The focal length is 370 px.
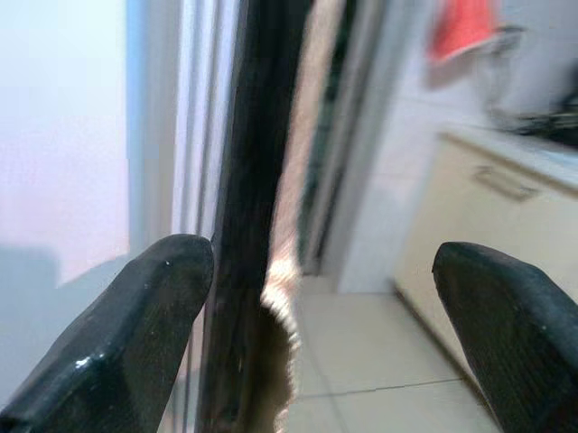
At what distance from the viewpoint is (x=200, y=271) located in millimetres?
91

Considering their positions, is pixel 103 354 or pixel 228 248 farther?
pixel 228 248

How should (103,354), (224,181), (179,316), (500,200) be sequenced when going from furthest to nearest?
(500,200), (224,181), (179,316), (103,354)

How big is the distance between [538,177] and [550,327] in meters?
1.022

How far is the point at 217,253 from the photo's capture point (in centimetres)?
11.4

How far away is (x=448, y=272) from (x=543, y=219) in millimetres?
993

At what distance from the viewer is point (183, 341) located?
8.5 centimetres

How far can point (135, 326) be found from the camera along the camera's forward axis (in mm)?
62

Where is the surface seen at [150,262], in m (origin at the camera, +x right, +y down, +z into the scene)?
(-0.029, 0.009, 0.076)

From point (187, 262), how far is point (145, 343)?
23 mm

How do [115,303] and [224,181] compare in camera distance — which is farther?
[224,181]

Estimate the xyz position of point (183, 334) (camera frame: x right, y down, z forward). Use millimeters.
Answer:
(-24, 27, 84)

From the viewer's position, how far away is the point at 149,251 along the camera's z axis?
8.2cm

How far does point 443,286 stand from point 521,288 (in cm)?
2.9

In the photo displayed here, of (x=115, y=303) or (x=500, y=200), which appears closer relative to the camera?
(x=115, y=303)

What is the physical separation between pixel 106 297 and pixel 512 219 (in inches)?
41.49

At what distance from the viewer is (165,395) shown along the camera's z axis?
0.249 feet

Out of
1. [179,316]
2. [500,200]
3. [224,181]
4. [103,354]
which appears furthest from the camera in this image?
[500,200]

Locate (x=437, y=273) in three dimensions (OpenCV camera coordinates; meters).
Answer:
(0.041, 0.016, 0.101)

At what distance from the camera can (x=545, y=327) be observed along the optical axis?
6.2 centimetres

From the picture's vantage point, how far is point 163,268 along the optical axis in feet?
0.245

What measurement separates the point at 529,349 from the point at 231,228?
0.256 ft

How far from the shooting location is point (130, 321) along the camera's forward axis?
0.202 feet
